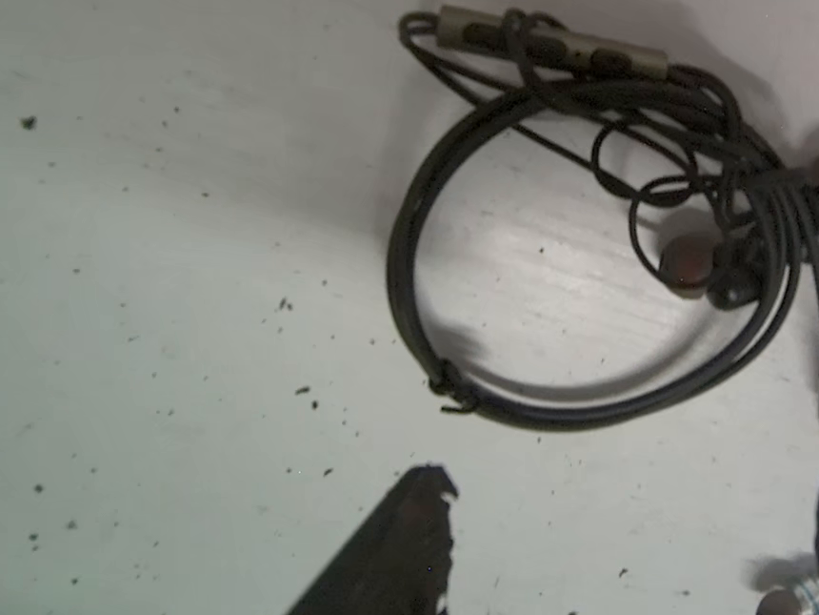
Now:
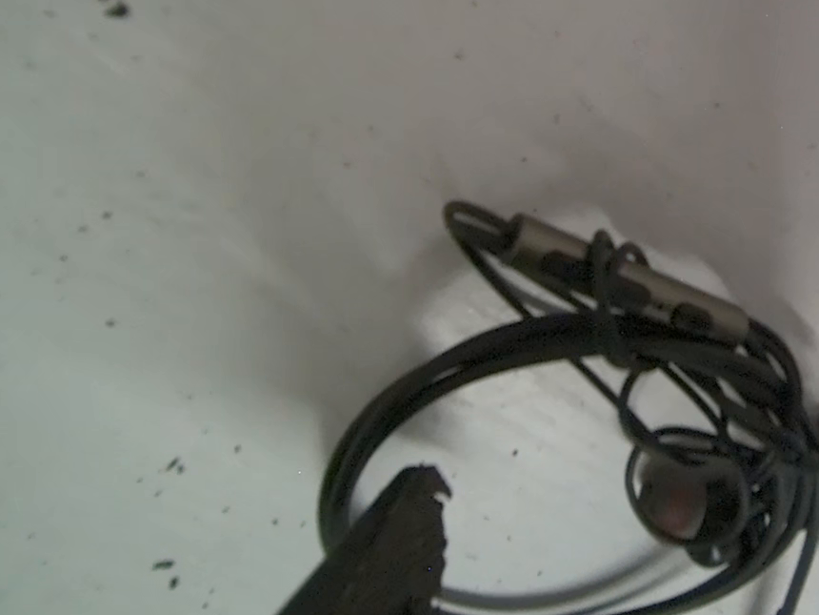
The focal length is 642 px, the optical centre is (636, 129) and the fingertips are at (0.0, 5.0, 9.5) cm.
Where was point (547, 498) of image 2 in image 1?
[584, 289]
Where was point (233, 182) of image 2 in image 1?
[253, 61]
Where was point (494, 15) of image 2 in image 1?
out of view
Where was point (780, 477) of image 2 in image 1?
[749, 192]
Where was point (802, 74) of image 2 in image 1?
out of view
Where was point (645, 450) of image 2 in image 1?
[639, 212]
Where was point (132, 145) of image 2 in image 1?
[176, 49]
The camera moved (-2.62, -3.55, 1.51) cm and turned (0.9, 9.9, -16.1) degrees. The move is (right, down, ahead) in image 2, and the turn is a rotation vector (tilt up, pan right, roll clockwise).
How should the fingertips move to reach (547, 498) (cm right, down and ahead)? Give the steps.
Same point in image 1: (584, 289)
Lens distortion: small
Without the rotation = (584, 289) rotated by (-0.9, -9.9, 16.1) degrees = (424, 268)
Shift in y = 268 - 498 = -230 px
Pixels from centre = 268 - 129 = 139 px
Depth = (focal length * move down - pixels from centre * move ahead) / shift = (642 * (-3.55) - 139 * 1.51) / (-230) = (-2279.1 - 209.89) / (-230) = -2488.99 / (-230) = 10.8 cm
Right of the camera ≈ -1.5 cm
Down from the camera ≈ 5.8 cm
Offset = (right, down, depth) - fingertips = (-1.5, 5.8, 10.8) - (0.0, 5.0, 9.5) = (-1.5, 0.8, 1.3) cm
Between the fingers? maybe
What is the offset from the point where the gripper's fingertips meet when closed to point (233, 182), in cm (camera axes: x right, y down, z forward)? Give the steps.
Same point in image 1: (253, 61)
Lens distortion: small
Without the rotation = (253, 61) rotated by (-0.9, -9.9, 16.1) degrees = (126, -70)
Shift in y = -70 - 182 = -252 px
Pixels from centre = -70 - 129 = -199 px
Depth = (focal length * move down - pixels from centre * move ahead) / shift = (642 * (-3.55) - (-199) * 1.51) / (-252) = (-2279.1 - (-300.49)) / (-252) = -1978.61 / (-252) = 7.9 cm
Right of the camera = (x - centre x) * depth / focal length = (233 - 636) * 7.9 / 642 = -5.0 cm
Down from the camera = (y - centre y) * depth / focal length = (182 - 129) * 7.9 / 642 = 0.7 cm
Offset = (right, down, depth) - fingertips = (-5.0, 0.7, 7.9) - (0.0, 5.0, 9.5) = (-5.0, -4.3, -1.6) cm
Between the fingers? no
